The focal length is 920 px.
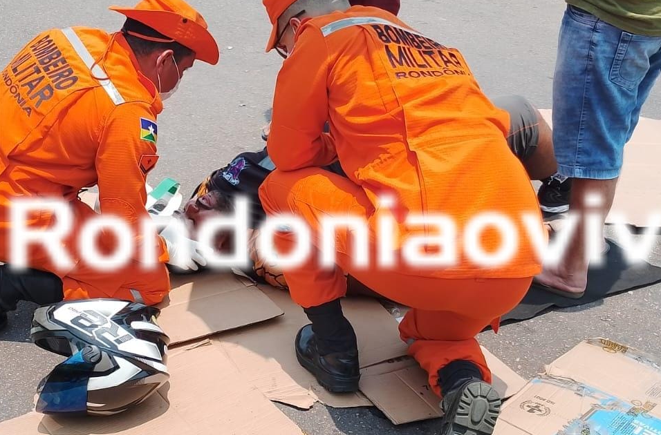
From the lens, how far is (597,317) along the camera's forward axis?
3.30 metres

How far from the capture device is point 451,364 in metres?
2.64

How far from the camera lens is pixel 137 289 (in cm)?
297

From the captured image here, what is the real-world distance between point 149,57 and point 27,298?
34.5 inches

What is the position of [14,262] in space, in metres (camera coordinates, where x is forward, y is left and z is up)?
(2.88, 1.02, -0.14)

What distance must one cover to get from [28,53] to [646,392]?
2182 mm

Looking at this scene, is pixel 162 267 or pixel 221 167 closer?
pixel 162 267

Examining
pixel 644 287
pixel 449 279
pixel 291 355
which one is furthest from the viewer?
pixel 644 287

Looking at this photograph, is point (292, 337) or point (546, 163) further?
point (546, 163)

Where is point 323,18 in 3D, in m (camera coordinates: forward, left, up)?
(2.66, 0.02, 0.58)

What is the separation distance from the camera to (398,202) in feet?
7.93

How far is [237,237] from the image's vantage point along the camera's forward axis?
3307mm

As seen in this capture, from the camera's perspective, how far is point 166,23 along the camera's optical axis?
282 cm

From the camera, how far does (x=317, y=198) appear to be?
8.67 feet

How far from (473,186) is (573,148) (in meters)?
0.95

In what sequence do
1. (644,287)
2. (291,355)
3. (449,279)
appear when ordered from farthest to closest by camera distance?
(644,287), (291,355), (449,279)

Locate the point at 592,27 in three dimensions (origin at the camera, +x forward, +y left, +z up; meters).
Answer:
(3.09, -0.85, 0.63)

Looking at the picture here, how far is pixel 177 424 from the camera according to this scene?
2.53m

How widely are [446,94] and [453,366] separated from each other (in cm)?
76

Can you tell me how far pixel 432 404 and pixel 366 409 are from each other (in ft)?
0.64

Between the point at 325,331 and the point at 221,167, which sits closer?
the point at 325,331

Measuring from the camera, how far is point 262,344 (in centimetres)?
297

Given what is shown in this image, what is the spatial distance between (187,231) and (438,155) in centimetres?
121
